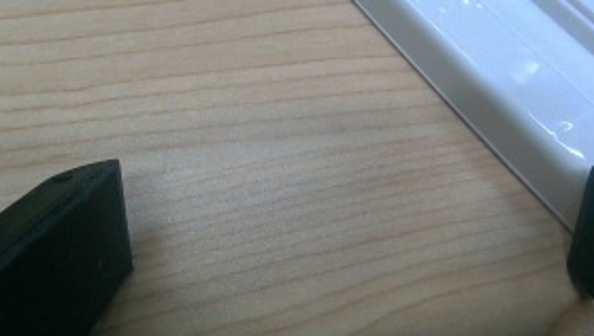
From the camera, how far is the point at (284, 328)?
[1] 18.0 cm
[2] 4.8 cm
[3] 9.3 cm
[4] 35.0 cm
3

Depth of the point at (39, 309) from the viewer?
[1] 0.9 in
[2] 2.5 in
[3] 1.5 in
2

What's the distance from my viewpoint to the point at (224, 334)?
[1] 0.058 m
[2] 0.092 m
2

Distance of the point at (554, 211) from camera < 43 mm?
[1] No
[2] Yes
1

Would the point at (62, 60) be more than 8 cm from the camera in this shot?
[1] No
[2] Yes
2

